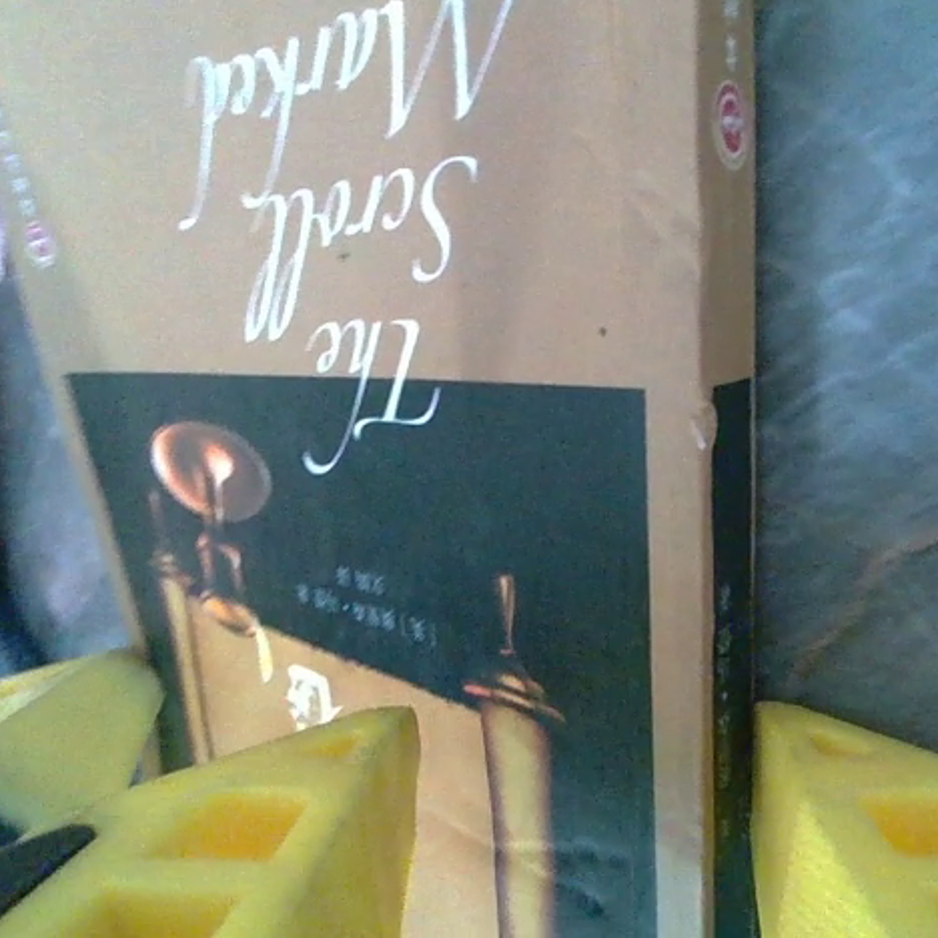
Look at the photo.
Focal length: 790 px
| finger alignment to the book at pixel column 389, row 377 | left: 0.025 metres / up: 0.037 metres |
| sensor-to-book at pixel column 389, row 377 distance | 0.101 metres |
